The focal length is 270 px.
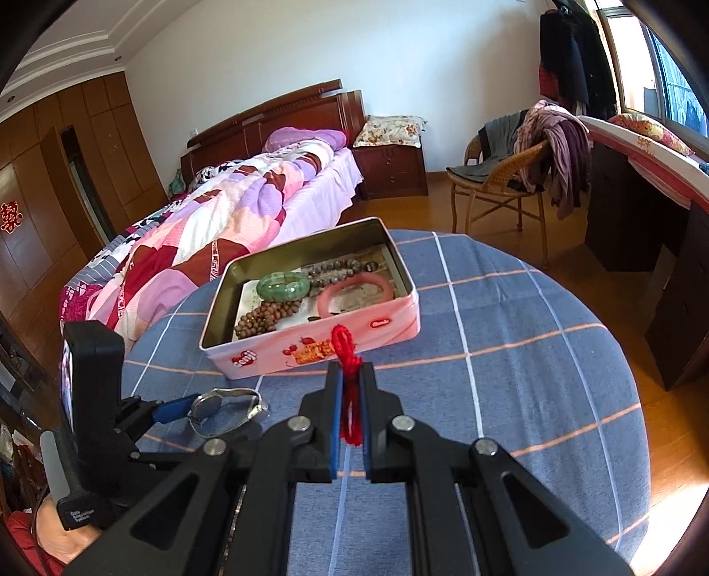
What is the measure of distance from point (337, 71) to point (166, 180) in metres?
2.535

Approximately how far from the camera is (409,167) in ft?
6.038

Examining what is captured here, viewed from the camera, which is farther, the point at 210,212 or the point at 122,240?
the point at 122,240

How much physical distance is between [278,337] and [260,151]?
96.92 inches

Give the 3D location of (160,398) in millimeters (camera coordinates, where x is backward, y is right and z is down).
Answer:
(-239, -208, 107)

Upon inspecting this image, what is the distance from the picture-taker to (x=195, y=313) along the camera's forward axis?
333 mm

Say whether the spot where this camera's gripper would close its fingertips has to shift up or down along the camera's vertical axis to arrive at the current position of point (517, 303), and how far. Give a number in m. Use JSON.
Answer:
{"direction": "up", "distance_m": 0.036}

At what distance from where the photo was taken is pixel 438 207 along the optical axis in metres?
1.764

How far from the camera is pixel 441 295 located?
25.8cm

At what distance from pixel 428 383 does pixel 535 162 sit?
103.0 centimetres

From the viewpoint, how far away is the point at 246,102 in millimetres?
1975

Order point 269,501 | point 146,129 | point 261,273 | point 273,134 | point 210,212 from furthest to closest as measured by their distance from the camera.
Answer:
1. point 146,129
2. point 273,134
3. point 210,212
4. point 261,273
5. point 269,501

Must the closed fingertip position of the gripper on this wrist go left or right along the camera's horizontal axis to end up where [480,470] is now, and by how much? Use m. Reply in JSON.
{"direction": "right", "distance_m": 0.031}

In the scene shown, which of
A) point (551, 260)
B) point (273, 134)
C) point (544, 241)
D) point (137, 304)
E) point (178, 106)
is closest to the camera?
point (137, 304)

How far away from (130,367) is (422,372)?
1.198ft

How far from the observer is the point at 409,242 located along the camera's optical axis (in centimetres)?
33.4

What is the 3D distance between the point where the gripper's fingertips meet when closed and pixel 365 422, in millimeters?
53

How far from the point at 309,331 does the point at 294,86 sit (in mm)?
2565

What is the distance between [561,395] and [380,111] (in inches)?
94.89

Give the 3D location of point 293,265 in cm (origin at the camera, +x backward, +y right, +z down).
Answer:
(-34.3, -6.8, -4.7)

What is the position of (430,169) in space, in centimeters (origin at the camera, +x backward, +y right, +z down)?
(-212.8, 75.0, -117.7)

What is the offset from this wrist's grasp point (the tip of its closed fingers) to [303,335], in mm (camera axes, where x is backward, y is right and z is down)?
(-84, -35, -10)

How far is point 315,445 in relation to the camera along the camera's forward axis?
0.067 meters

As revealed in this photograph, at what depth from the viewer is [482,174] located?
101.0 centimetres

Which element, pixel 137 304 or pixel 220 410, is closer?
pixel 220 410

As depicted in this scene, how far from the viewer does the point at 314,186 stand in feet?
4.252

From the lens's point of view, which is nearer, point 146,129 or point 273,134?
point 273,134
